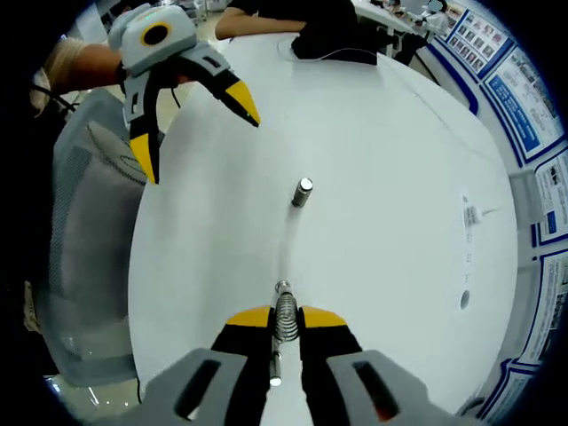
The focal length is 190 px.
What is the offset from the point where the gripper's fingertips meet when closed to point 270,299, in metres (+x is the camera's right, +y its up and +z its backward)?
(-0.024, -0.030, -0.075)

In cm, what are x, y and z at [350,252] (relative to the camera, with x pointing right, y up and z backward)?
(7.7, -4.1, -22.0)

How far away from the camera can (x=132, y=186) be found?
25.1 cm

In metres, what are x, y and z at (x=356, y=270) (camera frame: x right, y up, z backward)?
(0.086, -0.063, -0.216)

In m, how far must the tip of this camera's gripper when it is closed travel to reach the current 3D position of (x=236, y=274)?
0.10

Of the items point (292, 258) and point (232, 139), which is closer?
point (292, 258)

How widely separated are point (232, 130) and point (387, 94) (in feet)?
1.11

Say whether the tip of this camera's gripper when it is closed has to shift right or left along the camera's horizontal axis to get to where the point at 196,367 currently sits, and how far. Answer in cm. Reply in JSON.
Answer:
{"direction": "left", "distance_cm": 3.5}

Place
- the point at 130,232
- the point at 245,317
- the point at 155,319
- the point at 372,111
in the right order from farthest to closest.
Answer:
the point at 372,111 > the point at 130,232 > the point at 155,319 > the point at 245,317

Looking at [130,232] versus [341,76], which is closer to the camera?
[130,232]

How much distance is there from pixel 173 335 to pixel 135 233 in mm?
150

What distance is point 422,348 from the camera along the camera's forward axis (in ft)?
0.64

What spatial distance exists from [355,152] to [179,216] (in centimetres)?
26.0

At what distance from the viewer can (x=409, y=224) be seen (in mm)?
236

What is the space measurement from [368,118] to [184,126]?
31.1 cm

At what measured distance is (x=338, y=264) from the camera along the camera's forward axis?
8.49 inches

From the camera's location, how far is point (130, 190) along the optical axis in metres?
0.25

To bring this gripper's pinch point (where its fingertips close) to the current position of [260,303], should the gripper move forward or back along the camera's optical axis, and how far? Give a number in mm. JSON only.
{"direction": "forward", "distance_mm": 73}

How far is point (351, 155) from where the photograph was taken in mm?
249

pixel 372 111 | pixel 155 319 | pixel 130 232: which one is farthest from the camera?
pixel 372 111

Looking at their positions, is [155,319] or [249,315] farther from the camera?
[155,319]

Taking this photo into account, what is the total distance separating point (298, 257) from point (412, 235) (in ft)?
0.57

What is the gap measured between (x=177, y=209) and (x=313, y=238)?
0.583ft

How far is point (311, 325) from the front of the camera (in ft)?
0.27

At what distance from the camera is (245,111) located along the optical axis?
0.14 m

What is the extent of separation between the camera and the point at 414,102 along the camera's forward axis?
30.9cm

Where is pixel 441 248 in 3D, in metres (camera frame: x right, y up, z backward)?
(0.261, -0.048, -0.234)
